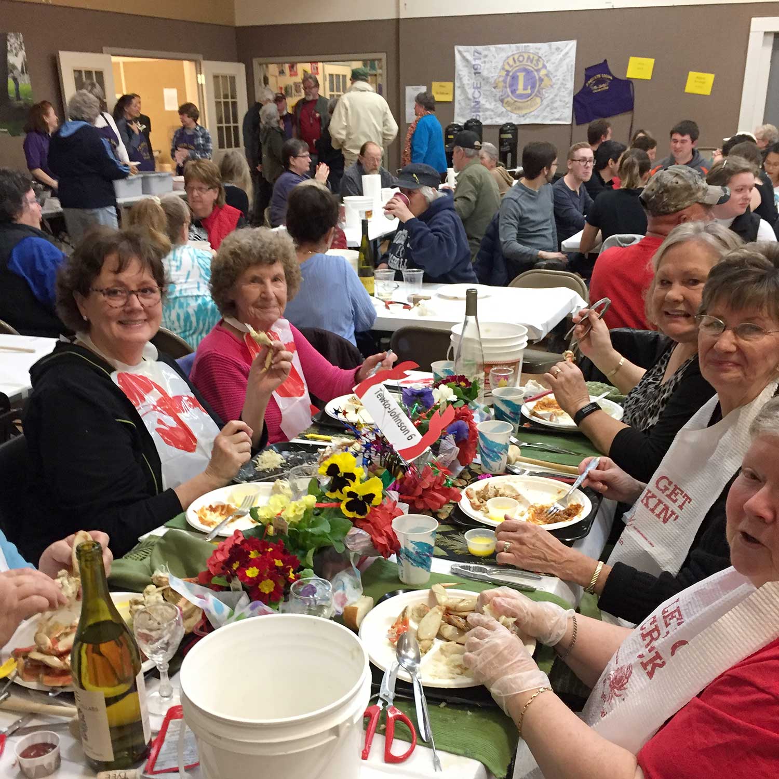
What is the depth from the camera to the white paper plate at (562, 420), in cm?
236.5
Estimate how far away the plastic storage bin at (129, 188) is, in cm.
770.7
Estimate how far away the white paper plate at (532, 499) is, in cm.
182.4
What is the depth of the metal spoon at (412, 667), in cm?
113.8
